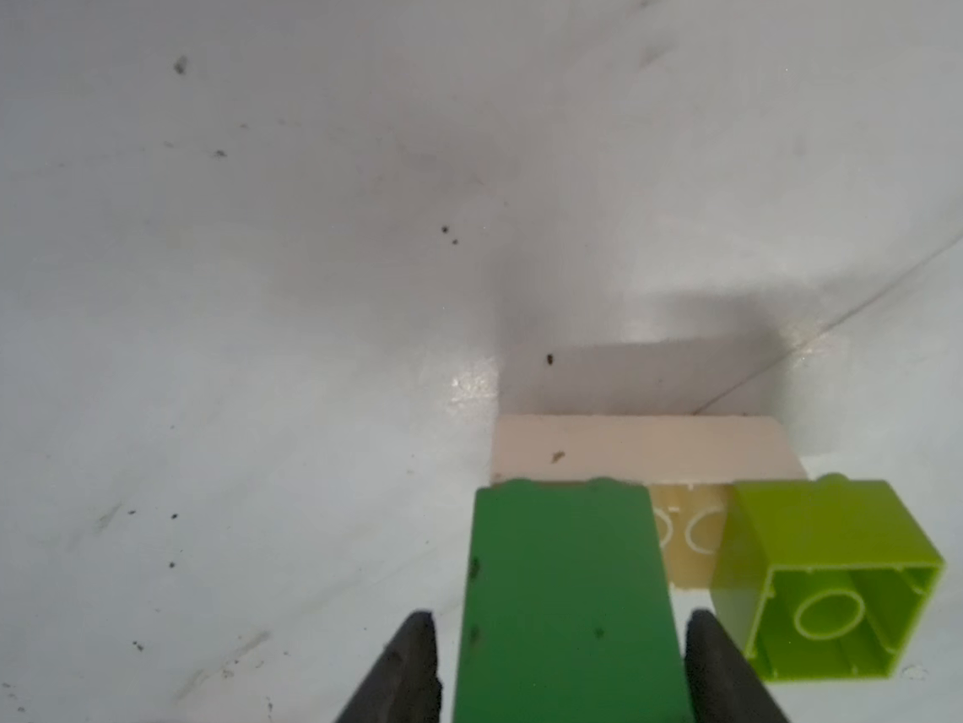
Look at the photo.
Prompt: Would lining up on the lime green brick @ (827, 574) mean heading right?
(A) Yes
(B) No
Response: A

